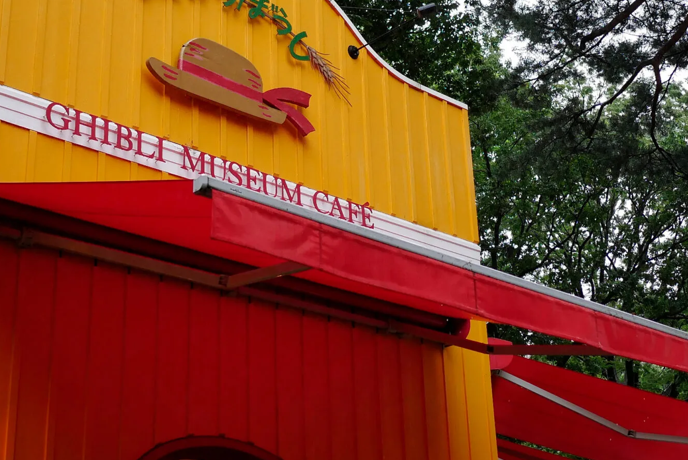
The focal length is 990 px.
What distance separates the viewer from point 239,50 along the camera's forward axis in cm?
645

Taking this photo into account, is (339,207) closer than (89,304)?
No

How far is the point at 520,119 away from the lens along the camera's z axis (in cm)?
1573

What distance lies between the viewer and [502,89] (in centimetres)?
1063

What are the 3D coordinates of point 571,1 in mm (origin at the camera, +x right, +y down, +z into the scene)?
(2237, -2245, 9573)

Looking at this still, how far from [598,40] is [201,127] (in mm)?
5120

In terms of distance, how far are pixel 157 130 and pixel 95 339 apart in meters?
1.35

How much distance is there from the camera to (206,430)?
5.35 metres

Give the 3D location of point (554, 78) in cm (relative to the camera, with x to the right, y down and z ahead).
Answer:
(219, -157, 1013)

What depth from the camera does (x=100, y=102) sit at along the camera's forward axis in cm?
551

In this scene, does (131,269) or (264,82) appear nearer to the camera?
(131,269)

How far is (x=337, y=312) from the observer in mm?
6259

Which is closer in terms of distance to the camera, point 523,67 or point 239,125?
point 239,125

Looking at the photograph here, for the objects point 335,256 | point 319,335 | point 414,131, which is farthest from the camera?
point 414,131

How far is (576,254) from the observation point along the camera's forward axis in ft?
53.8

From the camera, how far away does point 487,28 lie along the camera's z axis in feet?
34.0

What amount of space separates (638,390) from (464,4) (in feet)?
33.7

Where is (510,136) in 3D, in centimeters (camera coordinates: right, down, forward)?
(285, -160, 1673)

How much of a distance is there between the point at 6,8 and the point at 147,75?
891 mm

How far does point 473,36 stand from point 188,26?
10.5 metres

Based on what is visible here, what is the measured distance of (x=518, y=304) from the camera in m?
4.97

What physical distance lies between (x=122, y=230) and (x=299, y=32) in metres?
2.45

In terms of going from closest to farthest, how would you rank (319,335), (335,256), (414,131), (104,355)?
(335,256)
(104,355)
(319,335)
(414,131)
